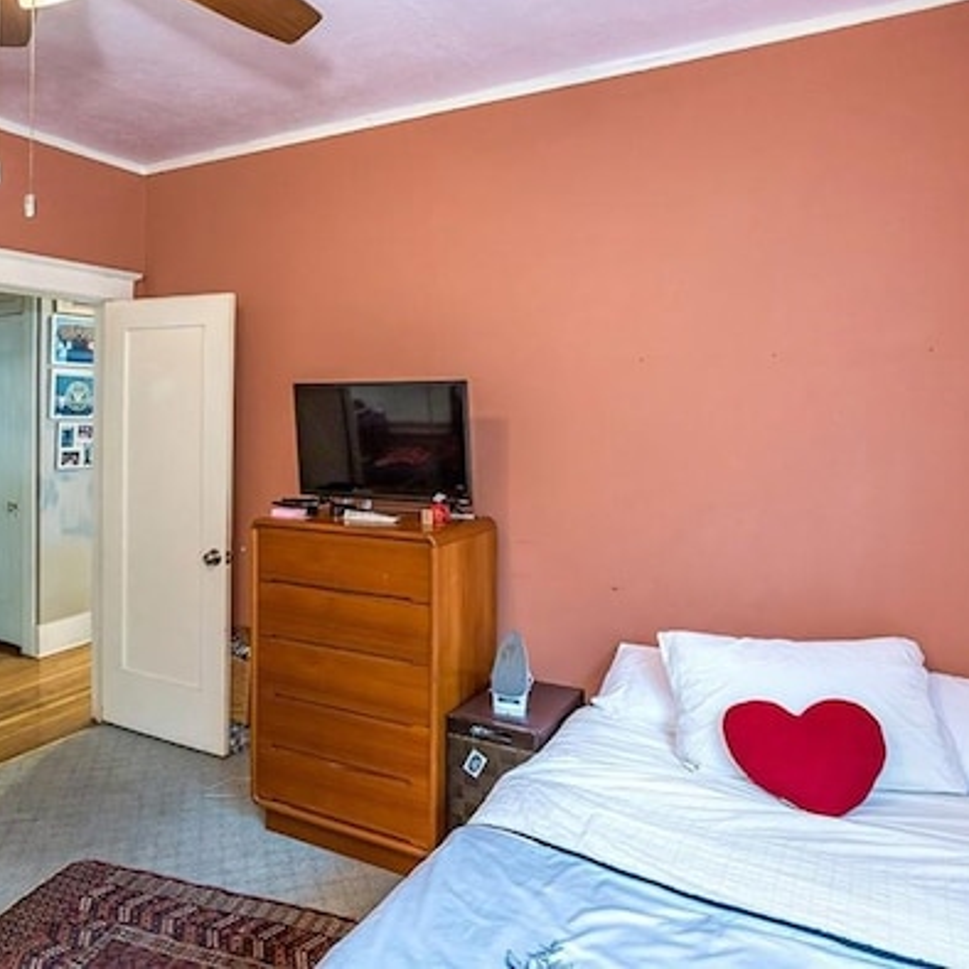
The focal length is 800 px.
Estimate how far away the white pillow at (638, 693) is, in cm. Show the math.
Edge pixels: (651, 645), (651, 731)
Real span ≈ 26.4 cm
Span in the image = 731 - 645 = 86 px
Depth = focal length · real span / span in the image = 800 · 26.4 / 86 = 245.6 cm
